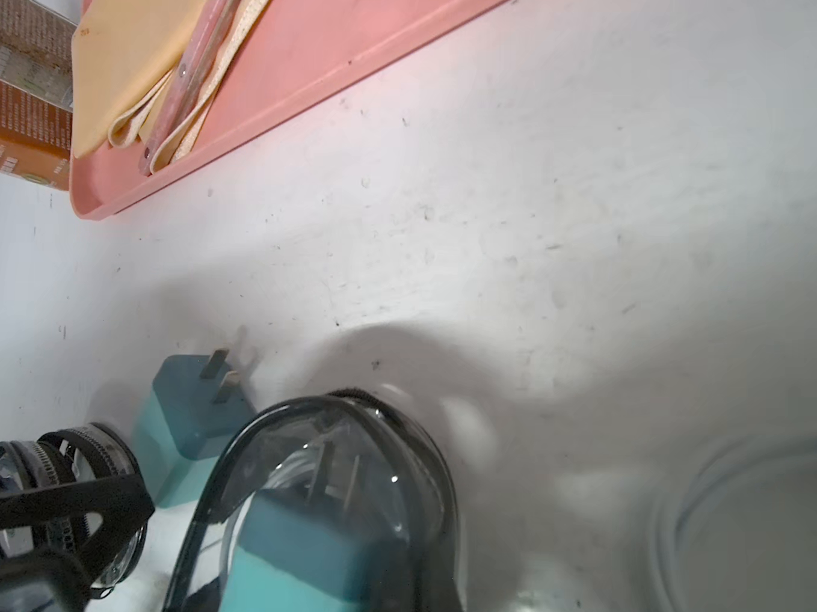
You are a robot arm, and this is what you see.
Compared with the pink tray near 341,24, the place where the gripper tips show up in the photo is lower.
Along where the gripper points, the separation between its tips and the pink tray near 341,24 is 12.6 centimetres.
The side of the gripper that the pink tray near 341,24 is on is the left.
